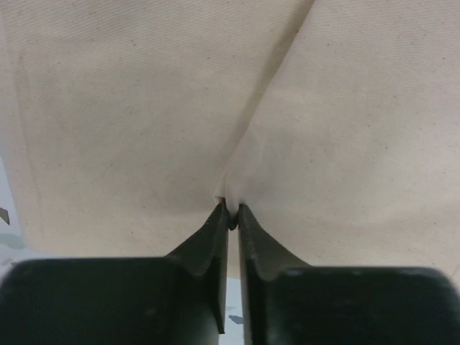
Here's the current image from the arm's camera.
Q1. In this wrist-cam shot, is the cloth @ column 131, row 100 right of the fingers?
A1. No.

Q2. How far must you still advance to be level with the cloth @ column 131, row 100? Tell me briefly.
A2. Looks like 0.9 inches.

